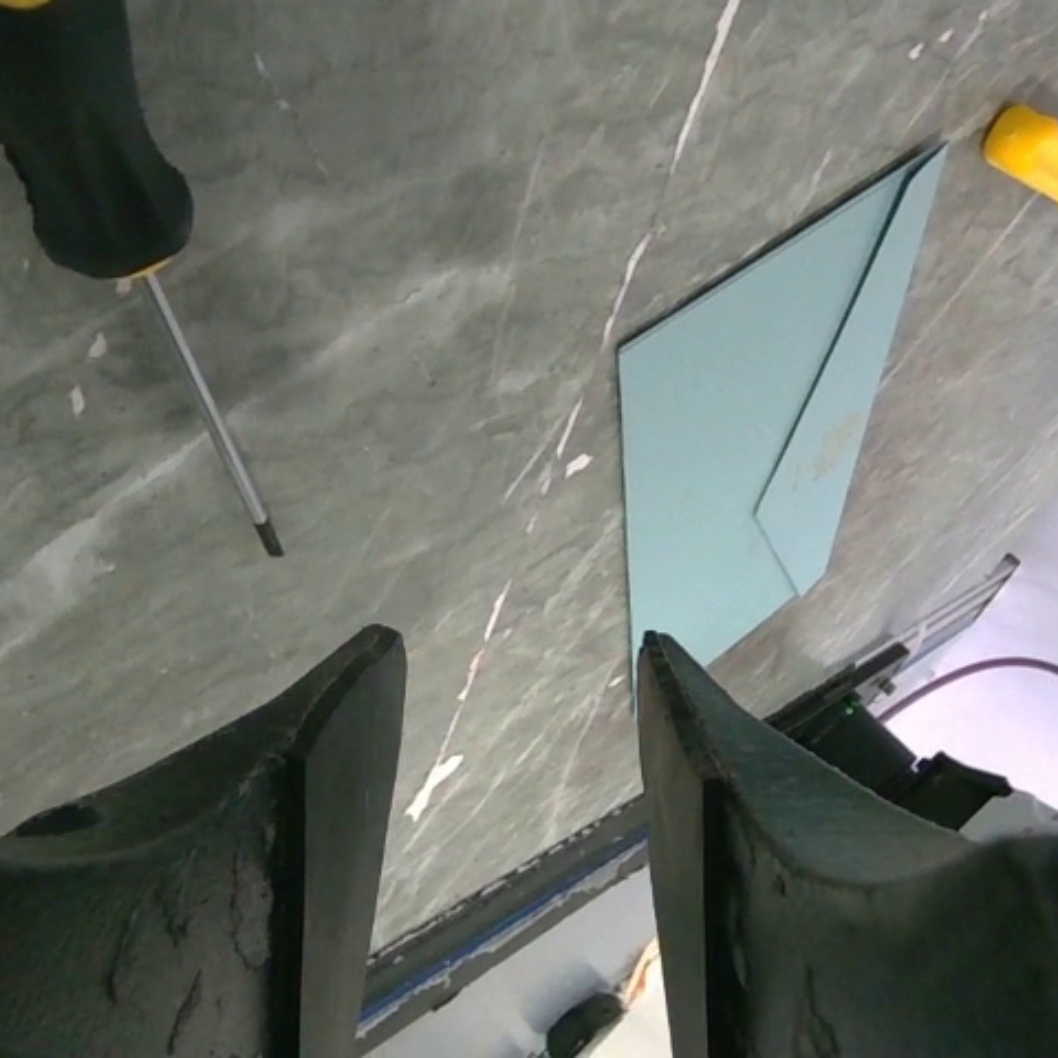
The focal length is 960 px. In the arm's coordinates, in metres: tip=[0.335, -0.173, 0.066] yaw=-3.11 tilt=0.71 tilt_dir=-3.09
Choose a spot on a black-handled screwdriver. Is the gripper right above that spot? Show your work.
Black-handled screwdriver: at (34, 56)
Where the gripper would land: (331, 447)
Offset right in the picture ≈ -0.028 m
Offset up in the picture ≈ 0.087 m
Picture right, in the arm's axes = (cos(yaw), sin(yaw)) = (cos(-3.11), sin(-3.11)) = (-1.000, -0.032)
Picture up, in the arm's axes = (-sin(yaw), cos(yaw)) = (0.032, -1.000)
Move = offset right × picture right + offset up × picture up = -0.028 × (-1.000, -0.032) + 0.087 × (0.032, -1.000) = (0.031, -0.086) m
Goal = tip + move = (0.335, -0.173) + (0.031, -0.086) = (0.366, -0.259) m
Length of the move = √(0.031² + (-0.086)²) = 0.091 m
Lined up (within 0.02 m)? 0.091 ≥ 0.02, so no
